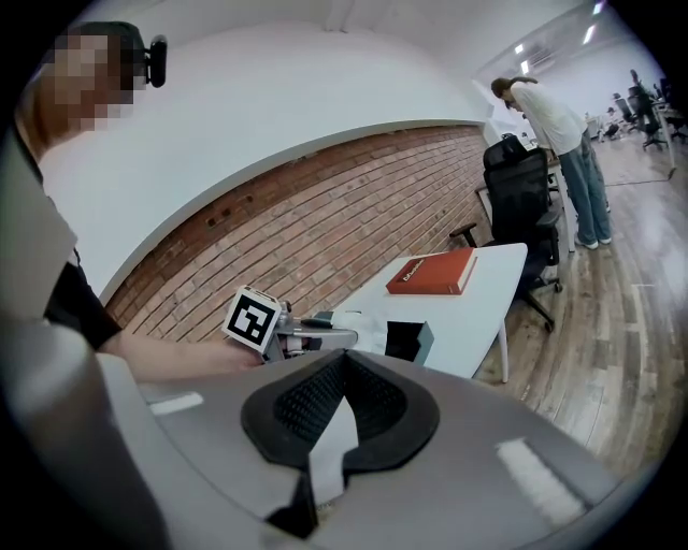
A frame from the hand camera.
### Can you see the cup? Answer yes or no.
No

### How far away does the spot at pixel 421,215 sit from the point where this was shot?
Roughly 0.939 meters from the viewpoint.

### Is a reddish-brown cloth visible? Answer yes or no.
No

### The spot at pixel 471,163 to the box at 407,338, how far?
They're about 1.930 meters apart.

### How far off is the spot at pixel 261,181 from the spot at pixel 398,356?
I get 0.832 meters.

